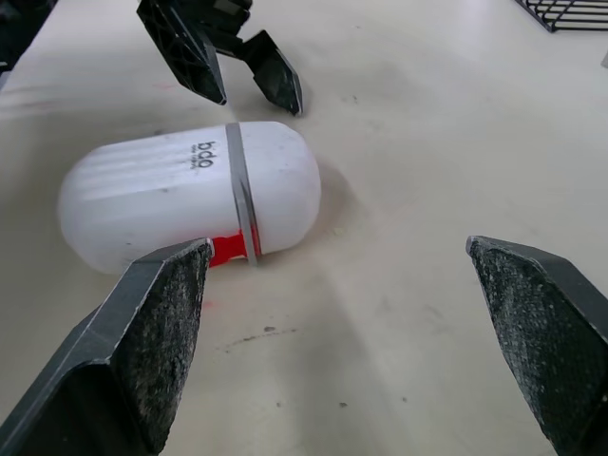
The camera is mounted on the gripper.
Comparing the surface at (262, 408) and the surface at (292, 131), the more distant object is the surface at (292, 131).
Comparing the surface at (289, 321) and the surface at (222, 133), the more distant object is the surface at (222, 133).
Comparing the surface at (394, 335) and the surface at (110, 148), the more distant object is the surface at (110, 148).
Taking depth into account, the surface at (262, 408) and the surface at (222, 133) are 11.2 cm apart.
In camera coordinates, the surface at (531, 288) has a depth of 7.5 cm.
